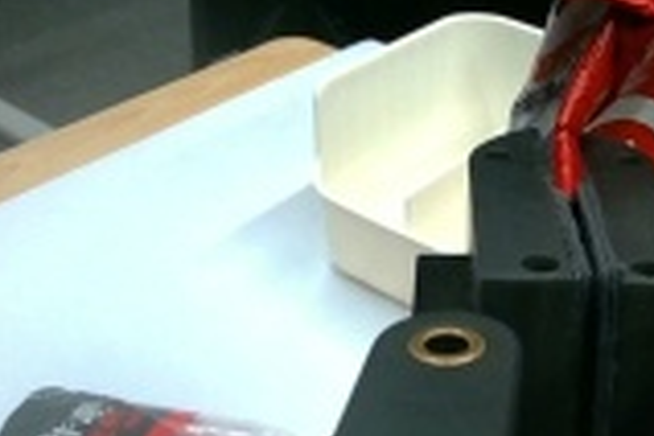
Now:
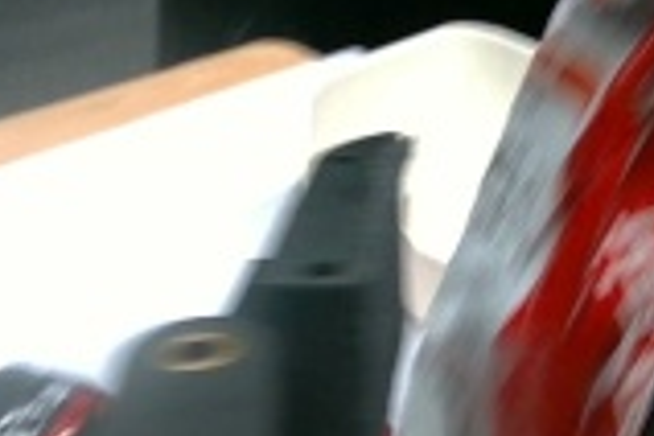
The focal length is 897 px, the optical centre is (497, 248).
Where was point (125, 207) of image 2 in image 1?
[150, 221]
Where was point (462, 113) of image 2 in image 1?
[473, 101]
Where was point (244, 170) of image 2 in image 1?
[264, 174]
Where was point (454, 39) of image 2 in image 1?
[459, 30]
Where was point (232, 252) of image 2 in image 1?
[254, 259]
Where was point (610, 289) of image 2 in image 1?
hidden
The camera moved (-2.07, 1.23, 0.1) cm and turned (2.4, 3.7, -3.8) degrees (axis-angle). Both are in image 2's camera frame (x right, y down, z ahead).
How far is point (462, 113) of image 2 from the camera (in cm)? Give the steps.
In image 1: (473, 101)
Lens distortion: small
With the camera's turn undone = (473, 101) rotated by (-2.4, -3.7, 3.8) degrees = (424, 136)
Shift in x = 424 - 462 = -38 px
Pixels from centre = 424 - 497 = -73 px
Depth = (focal length * move right - pixels from centre * move ahead) / shift = (897 * (-2.07) - (-73) * 0.1) / (-38) = (-1856.79 - (-7.3)) / (-38) = -1849.49 / (-38) = 48.7 cm
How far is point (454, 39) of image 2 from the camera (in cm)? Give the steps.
In image 1: (459, 30)
Lens distortion: small
With the camera's turn undone = (459, 30) rotated by (-2.4, -3.7, 3.8) degrees = (415, 65)
Shift in x = 415 - 454 = -39 px
Pixels from centre = 415 - 497 = -82 px
Depth = (focal length * move right - pixels from centre * move ahead) / shift = (897 * (-2.07) - (-82) * 0.1) / (-39) = (-1856.79 - (-8.2)) / (-39) = -1848.59 / (-39) = 47.4 cm
